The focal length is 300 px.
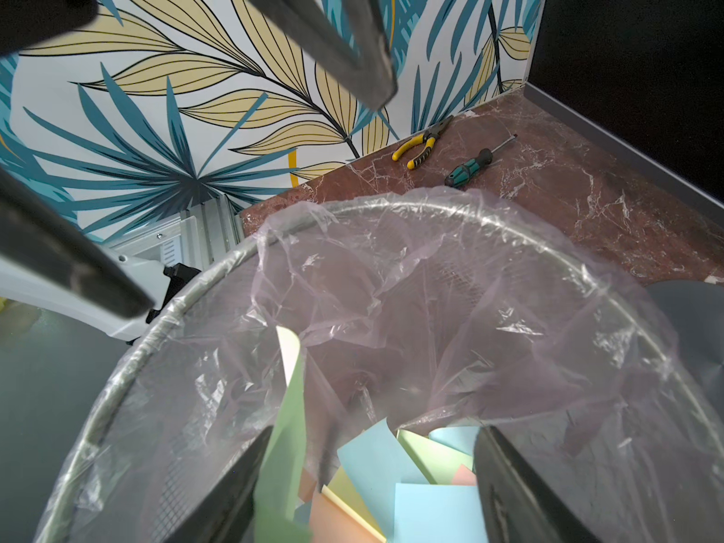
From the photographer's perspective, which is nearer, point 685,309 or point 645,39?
point 645,39

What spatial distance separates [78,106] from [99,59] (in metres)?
0.074

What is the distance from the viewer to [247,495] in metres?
0.070

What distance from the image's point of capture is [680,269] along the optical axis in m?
0.379

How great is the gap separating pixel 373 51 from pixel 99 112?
0.539 metres

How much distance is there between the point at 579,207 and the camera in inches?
17.90

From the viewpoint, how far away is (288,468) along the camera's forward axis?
93 mm

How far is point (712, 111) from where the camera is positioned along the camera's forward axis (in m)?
0.200

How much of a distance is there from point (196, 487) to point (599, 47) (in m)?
0.413

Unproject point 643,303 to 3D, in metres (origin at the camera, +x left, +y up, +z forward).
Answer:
(-0.109, -0.012, 0.112)

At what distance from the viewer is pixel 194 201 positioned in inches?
23.94

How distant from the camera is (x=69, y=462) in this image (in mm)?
126

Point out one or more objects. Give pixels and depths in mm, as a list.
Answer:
- green note (284,446): 90 mm
- screwdriver (472,164): 508 mm

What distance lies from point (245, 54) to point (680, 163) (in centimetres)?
53.9

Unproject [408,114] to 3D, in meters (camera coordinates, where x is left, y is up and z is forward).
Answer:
(-0.102, 0.316, 0.647)

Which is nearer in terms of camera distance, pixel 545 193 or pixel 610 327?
pixel 610 327

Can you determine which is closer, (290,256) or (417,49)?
(290,256)

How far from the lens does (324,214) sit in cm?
16.6
